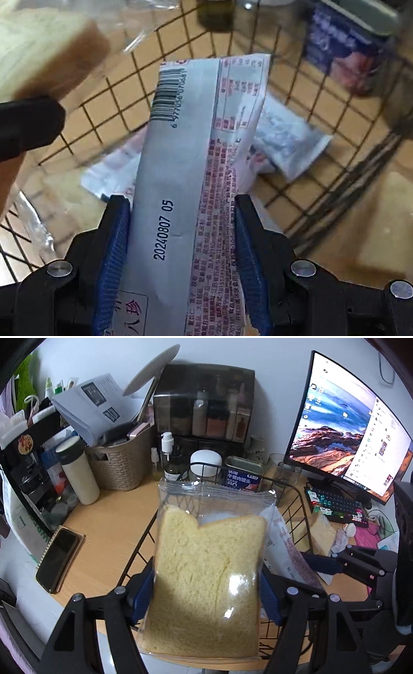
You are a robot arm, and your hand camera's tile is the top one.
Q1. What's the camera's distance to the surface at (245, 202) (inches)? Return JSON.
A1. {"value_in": 4.4}

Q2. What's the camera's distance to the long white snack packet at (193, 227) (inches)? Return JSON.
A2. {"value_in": 4.5}

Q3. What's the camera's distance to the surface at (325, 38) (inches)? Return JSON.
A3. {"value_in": 12.2}

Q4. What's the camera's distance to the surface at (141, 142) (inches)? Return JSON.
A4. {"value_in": 9.9}

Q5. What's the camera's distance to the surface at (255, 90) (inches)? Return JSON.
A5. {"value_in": 5.2}

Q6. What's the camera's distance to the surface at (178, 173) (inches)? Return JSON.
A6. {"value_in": 4.8}

